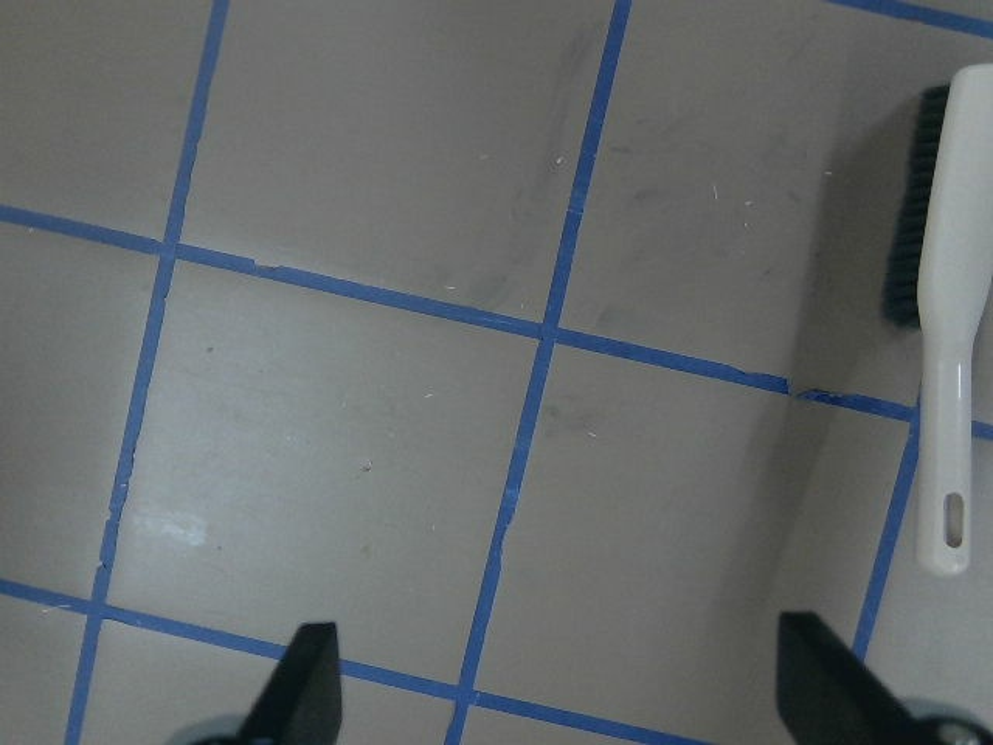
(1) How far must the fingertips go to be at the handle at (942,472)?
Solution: 30.2 cm
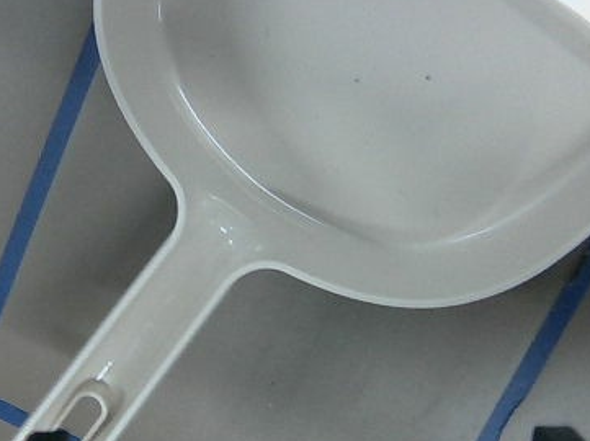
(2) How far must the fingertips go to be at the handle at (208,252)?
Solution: 16.7 cm
